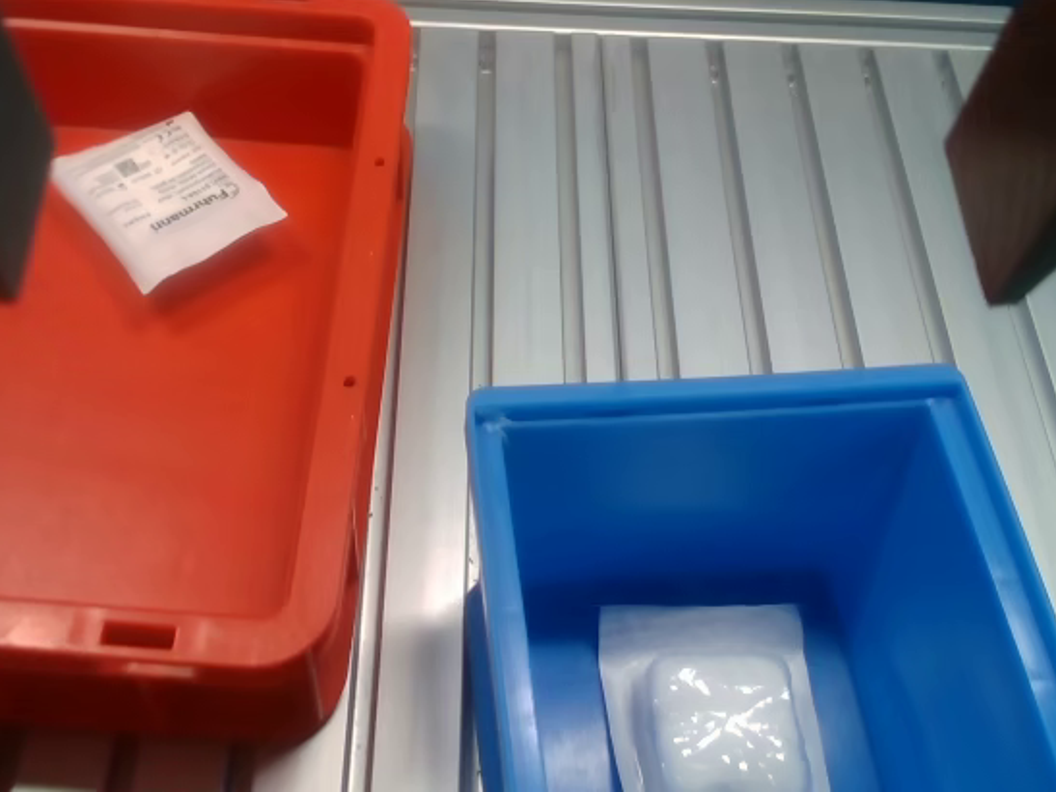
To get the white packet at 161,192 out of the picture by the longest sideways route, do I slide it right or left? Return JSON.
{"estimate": "right"}
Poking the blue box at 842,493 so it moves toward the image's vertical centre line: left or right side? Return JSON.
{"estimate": "right"}
